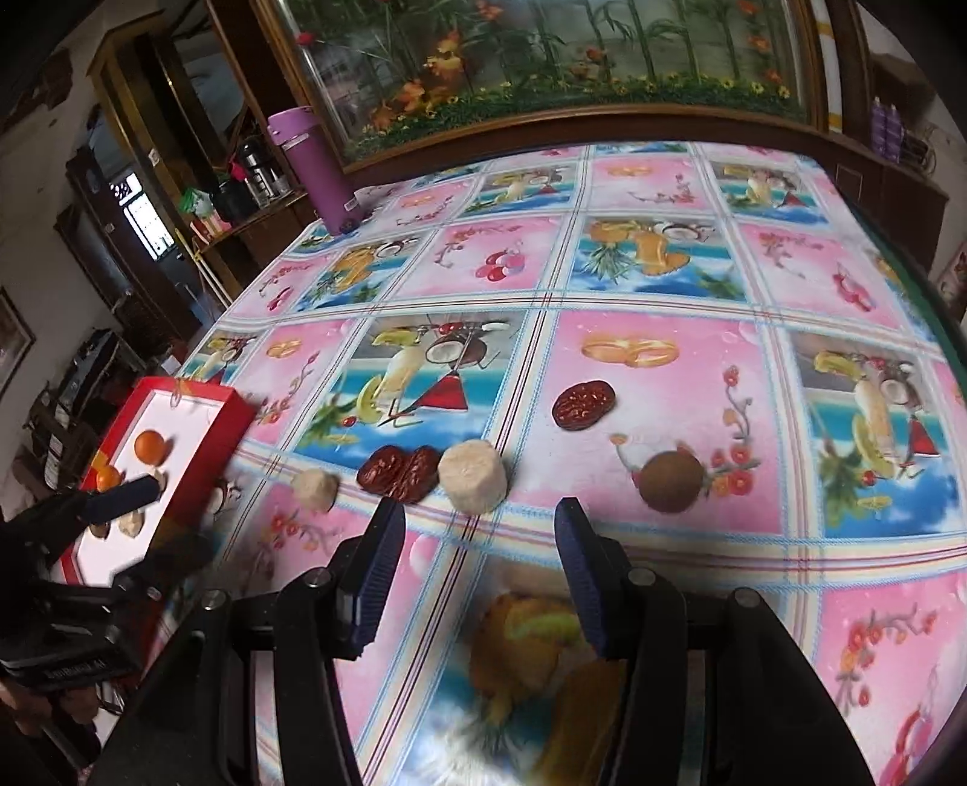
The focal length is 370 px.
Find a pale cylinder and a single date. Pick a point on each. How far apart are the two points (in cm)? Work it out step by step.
Pale cylinder: pixel (473, 475), depth ≈ 13.5 cm
Single date: pixel (584, 404), depth ≈ 15.6 cm
Gap in the image plane ≈ 5.4 cm
Depth gap = 15.6 - 13.5 = 2.1 cm
Straight-line distance = √(gap in the image plane² + depth gap²) = √(5.4² + 2.1²) = 5.8 cm
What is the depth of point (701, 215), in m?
0.250
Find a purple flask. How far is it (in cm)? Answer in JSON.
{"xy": [315, 176], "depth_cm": 39.9}
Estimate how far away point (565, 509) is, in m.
0.111
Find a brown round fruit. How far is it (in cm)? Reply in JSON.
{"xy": [671, 482], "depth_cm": 11.8}
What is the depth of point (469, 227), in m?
0.333
